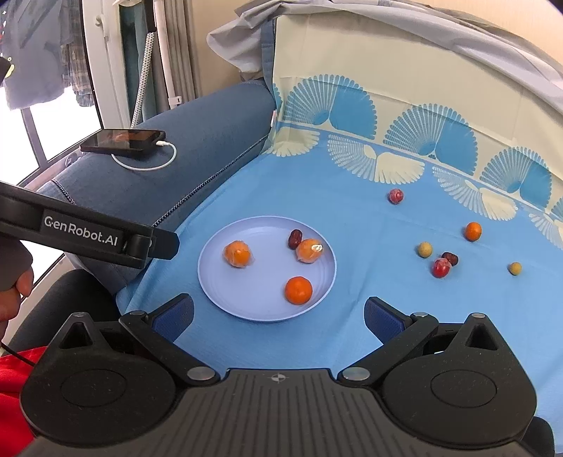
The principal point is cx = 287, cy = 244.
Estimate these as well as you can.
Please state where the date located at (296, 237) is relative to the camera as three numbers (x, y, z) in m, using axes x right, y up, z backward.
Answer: 0.025, -0.002, -0.410
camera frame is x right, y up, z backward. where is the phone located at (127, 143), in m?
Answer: -0.244, 0.149, -0.354
